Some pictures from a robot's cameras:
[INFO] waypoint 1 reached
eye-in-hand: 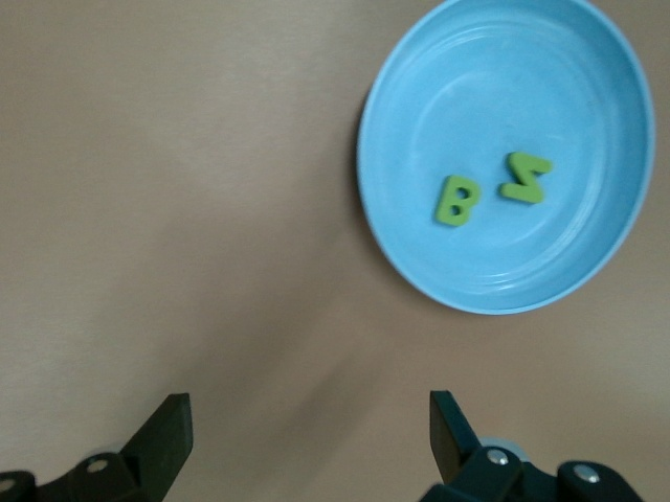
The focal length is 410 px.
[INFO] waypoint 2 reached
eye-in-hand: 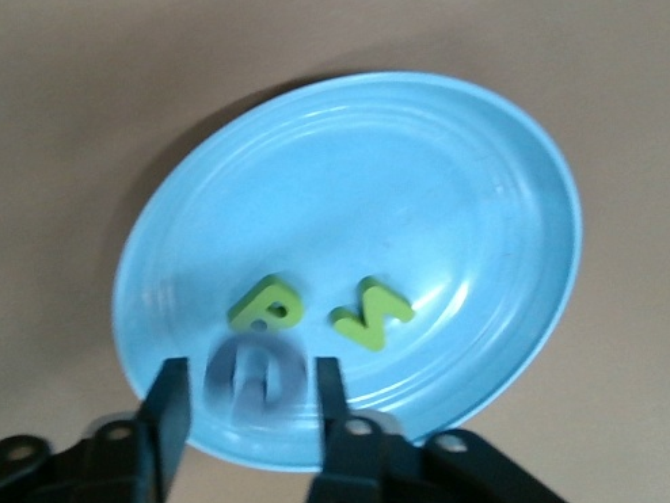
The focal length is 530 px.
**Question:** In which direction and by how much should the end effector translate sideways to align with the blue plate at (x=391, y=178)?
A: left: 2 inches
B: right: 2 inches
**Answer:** B

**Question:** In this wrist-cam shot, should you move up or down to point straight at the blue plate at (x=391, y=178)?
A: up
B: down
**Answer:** A

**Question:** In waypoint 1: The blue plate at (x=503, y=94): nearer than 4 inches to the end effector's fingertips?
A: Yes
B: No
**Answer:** B

